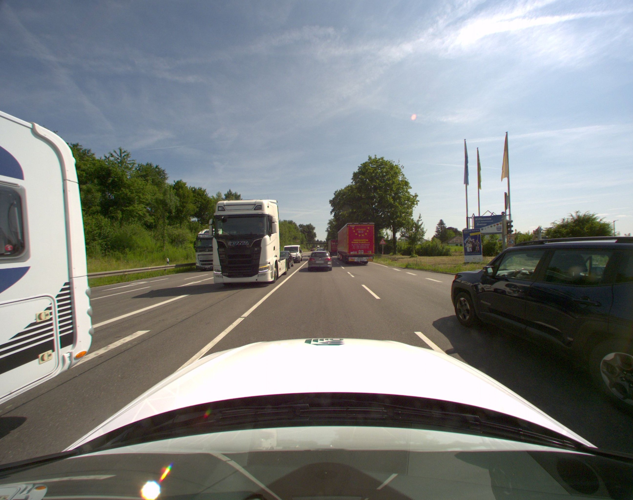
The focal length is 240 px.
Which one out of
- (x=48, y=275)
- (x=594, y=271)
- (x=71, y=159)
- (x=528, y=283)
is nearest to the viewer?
(x=48, y=275)

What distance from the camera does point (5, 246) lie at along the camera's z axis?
1891 millimetres

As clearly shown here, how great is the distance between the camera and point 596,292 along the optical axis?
8.02 feet

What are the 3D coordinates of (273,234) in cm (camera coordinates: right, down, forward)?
(-216, -61, 1083)

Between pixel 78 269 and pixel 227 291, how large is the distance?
6.98 metres

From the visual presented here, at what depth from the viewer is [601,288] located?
2.41m

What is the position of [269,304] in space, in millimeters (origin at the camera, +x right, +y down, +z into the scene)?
(-1417, 1530, 6525)

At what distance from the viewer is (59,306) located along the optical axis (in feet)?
7.06

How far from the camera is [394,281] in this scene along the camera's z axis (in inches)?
446

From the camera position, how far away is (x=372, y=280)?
457 inches

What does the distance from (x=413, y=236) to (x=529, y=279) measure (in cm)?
3196

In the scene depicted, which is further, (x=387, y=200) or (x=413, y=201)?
(x=413, y=201)

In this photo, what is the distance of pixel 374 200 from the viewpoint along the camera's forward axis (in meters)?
45.4

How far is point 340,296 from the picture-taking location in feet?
25.6

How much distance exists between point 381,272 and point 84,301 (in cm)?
1471

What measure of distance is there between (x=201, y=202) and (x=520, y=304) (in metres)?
58.3

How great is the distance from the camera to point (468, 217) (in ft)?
71.8

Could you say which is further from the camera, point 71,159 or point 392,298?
point 392,298

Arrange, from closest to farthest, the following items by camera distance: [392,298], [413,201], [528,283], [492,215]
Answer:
1. [528,283]
2. [392,298]
3. [492,215]
4. [413,201]

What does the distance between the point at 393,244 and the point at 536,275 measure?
45.9 m

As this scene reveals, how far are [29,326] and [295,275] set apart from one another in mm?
12197

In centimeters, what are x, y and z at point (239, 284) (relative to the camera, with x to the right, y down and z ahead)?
(-368, 163, 1076)

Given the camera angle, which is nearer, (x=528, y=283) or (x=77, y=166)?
(x=77, y=166)
